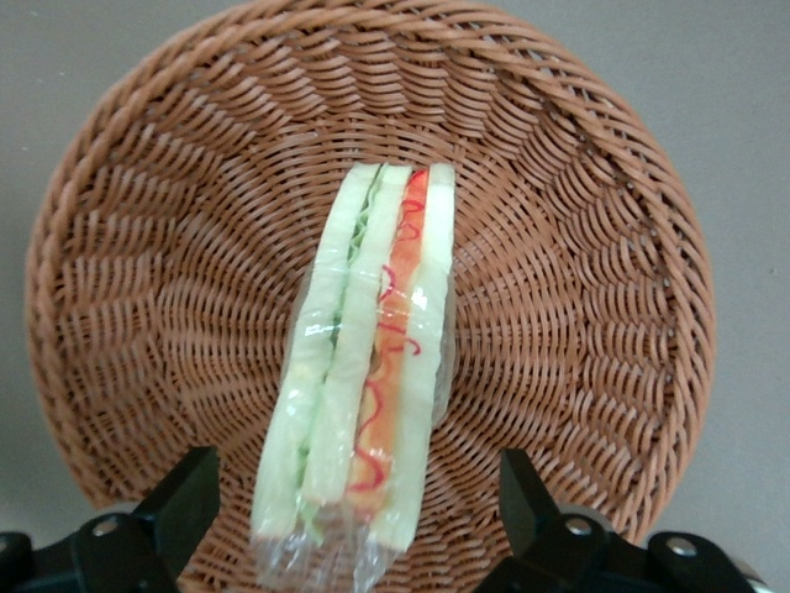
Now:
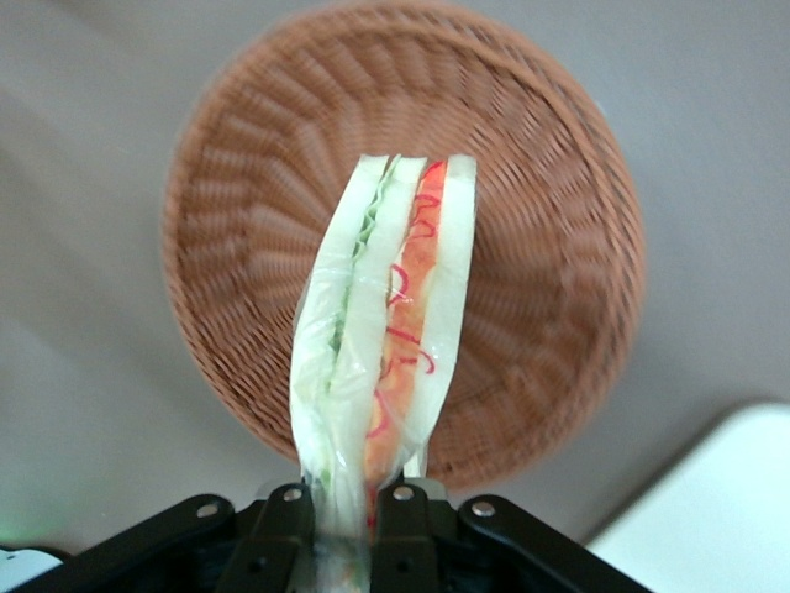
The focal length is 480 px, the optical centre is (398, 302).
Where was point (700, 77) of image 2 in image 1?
[768, 216]
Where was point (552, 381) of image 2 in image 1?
hidden
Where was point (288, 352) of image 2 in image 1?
[192, 420]
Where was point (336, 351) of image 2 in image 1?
moved
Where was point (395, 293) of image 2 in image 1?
moved
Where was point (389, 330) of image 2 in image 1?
moved
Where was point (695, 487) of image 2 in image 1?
out of view
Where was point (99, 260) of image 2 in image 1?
out of view
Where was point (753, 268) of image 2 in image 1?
[764, 431]
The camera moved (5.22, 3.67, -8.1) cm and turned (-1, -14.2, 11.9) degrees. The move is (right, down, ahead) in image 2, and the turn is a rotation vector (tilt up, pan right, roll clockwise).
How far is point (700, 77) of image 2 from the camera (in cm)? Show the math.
Match in image 1: (768, 216)
Lens distortion: small
With the camera's turn undone = (768, 216) rotated by (1, 14.2, -11.9) degrees = (972, 73)
Shift in x = 972 - 700 = 272 px
Pixels from centre = 972 - 398 = 574 px
Depth = (focal length * move right - pixels from centre * move ahead) / shift = (480 * 5.22 - 574 * (-8.1)) / 272 = (2505.6 - (-4649.4)) / 272 = 7155 / 272 = 26.3 cm
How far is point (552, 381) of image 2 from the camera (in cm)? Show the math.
Match in image 1: hidden, so can't triangulate
Estimated depth ~ 28.5 cm
